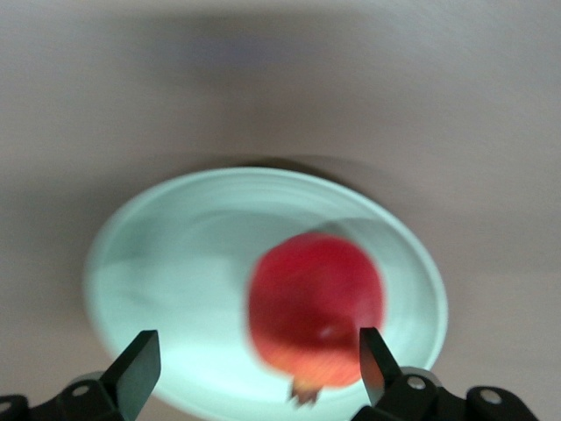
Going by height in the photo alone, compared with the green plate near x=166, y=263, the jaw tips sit lower.
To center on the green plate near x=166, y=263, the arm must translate left.
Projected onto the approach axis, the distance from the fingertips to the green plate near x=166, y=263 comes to 7 centimetres.
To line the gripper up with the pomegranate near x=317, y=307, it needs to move 3 centimetres to the right.
